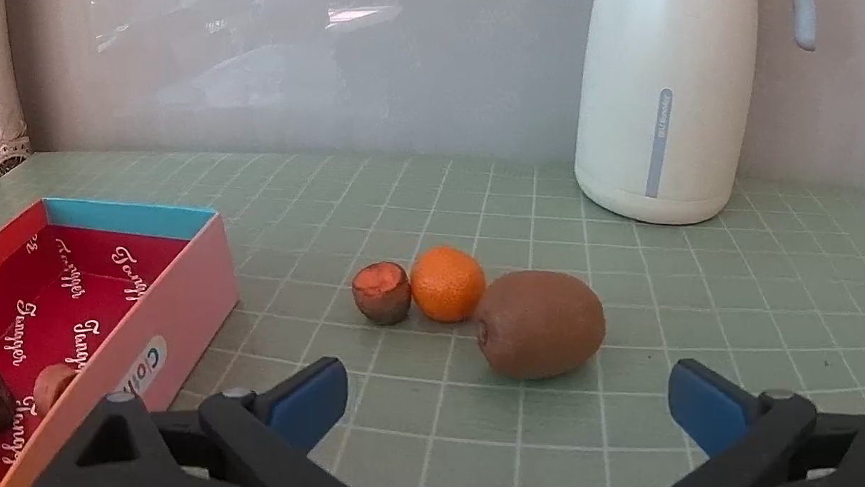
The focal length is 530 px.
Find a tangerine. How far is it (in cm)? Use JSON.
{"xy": [447, 281], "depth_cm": 26.5}
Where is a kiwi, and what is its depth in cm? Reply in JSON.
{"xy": [542, 324], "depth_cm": 22.7}
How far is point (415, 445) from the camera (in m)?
0.21
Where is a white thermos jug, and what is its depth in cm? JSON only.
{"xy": [666, 68], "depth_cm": 33.0}
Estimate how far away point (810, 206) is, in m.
0.42
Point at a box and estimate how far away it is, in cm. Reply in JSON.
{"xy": [166, 302], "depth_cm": 20.6}
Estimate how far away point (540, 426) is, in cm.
22.3
